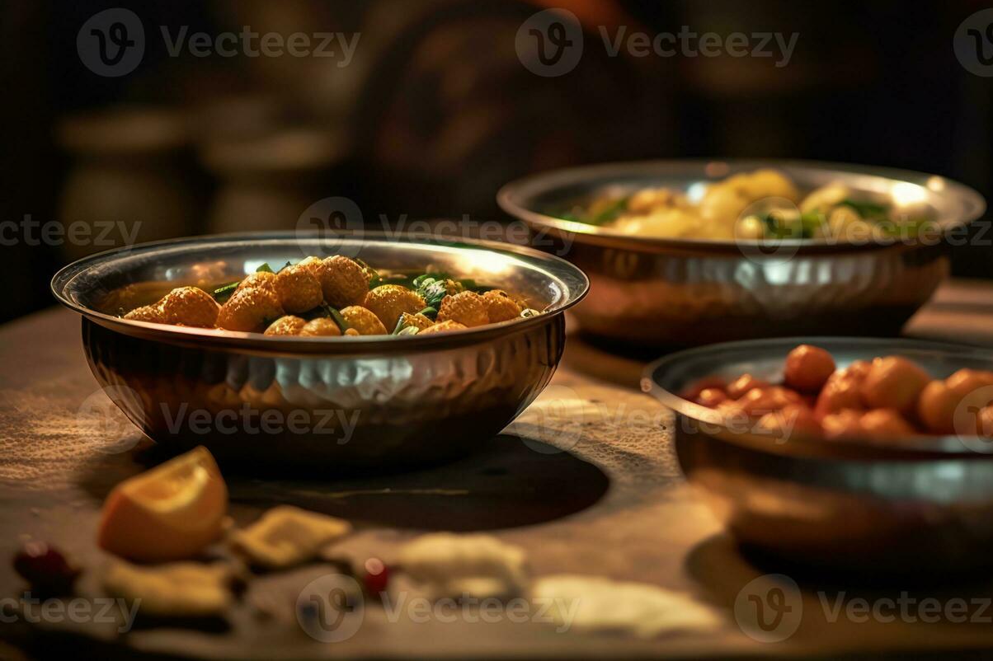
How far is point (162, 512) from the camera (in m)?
0.97
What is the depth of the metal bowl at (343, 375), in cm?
103.5
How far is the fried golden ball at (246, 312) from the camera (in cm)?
105.3
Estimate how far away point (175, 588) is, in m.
0.95
